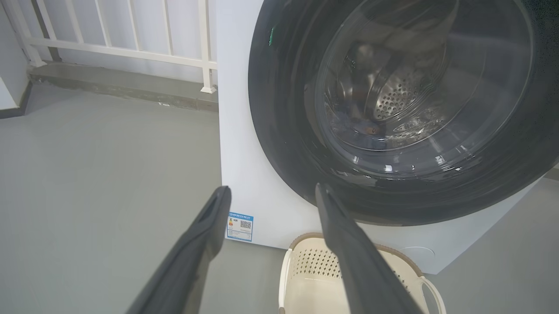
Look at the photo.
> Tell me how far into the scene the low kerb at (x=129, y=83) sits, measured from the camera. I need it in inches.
Maybe 39.7 inches.
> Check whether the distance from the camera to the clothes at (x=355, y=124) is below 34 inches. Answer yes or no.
Yes.
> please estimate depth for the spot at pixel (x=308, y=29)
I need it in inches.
About 9.8 inches.
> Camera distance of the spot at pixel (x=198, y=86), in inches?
Roughly 42.3 inches.
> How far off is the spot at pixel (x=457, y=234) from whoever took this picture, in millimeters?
Estimated at 426 millimeters.
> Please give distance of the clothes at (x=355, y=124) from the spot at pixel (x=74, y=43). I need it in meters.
They're about 1.312 meters apart.
